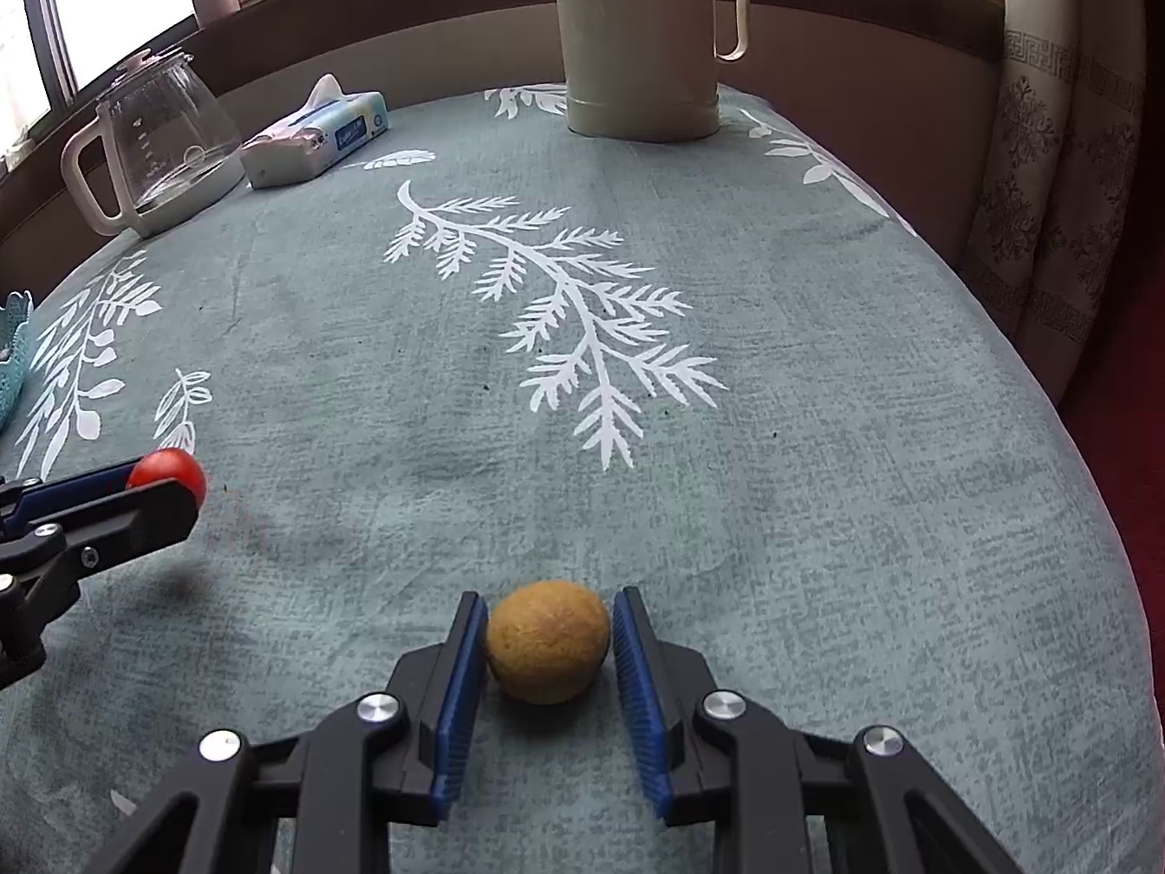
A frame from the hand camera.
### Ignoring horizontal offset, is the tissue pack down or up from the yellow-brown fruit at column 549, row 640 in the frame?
Up

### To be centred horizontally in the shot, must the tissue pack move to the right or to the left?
Right

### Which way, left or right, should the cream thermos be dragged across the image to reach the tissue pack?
Left

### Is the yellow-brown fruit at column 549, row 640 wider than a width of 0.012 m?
Yep

